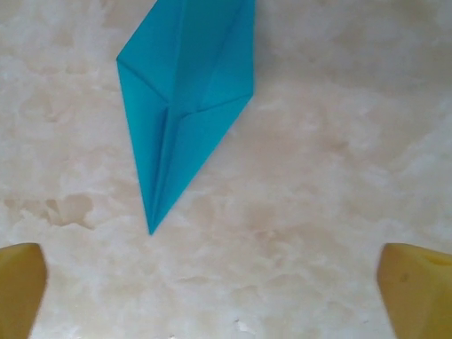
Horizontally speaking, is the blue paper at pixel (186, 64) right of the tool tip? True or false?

False

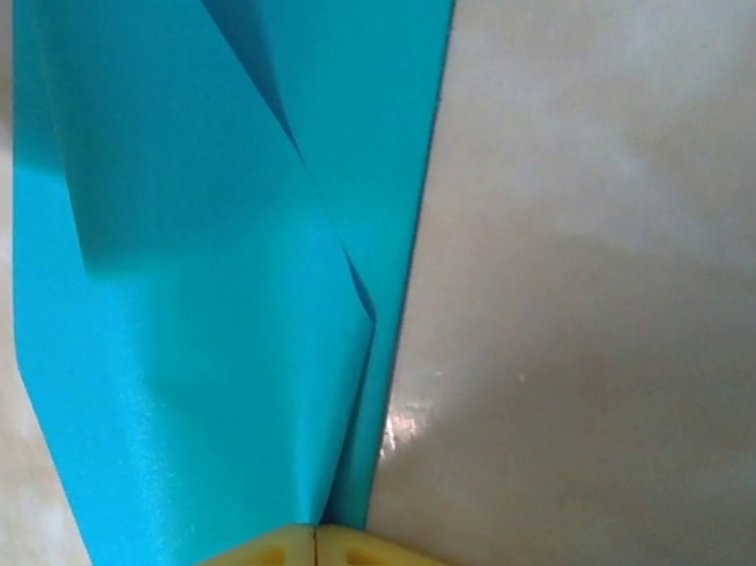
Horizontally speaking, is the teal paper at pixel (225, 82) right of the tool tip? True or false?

False

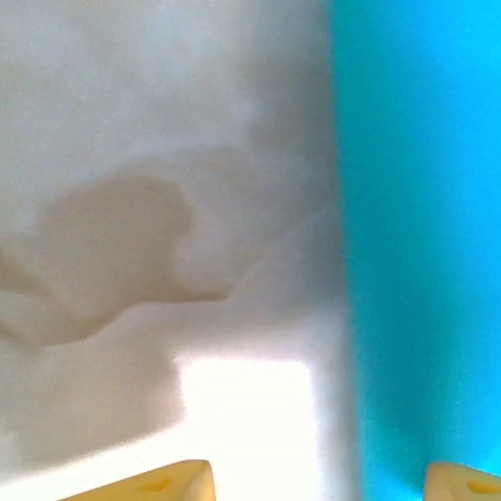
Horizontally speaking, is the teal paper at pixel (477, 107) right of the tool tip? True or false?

True

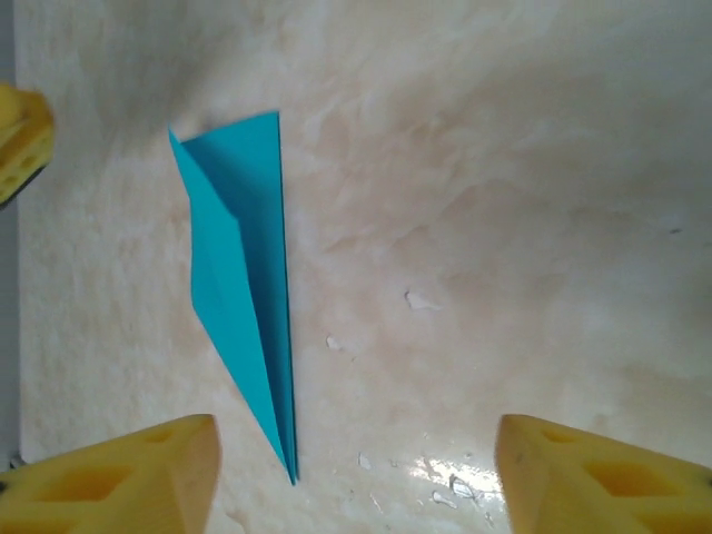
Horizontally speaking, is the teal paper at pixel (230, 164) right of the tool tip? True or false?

False

